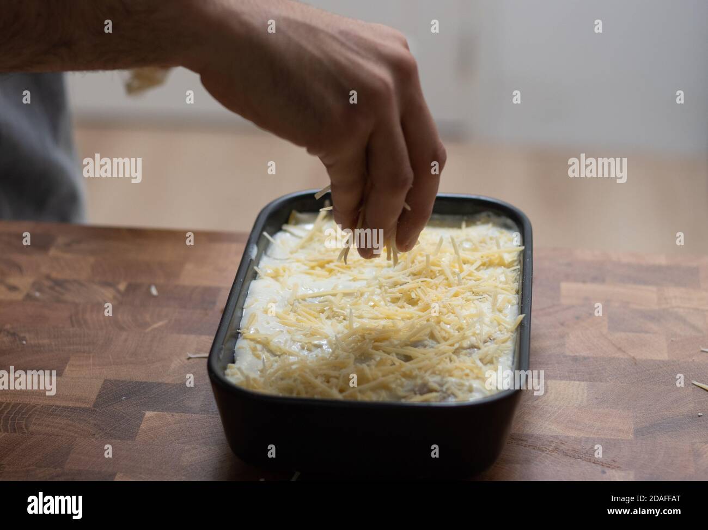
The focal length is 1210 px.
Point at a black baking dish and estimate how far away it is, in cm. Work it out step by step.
Pixel: (360, 419)
Edge pixels: (216, 394), (528, 369)
Size in the image = √((528 - 216)² + (394 - 369)²) = 313 px
True size ≈ 15.5 cm
Distance from the camera = focal length × true size / size in the image = 1210 × 15.5 / 313 = 59.9 cm
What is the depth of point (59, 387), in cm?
68.7
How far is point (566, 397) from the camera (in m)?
0.68
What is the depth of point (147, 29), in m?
0.59
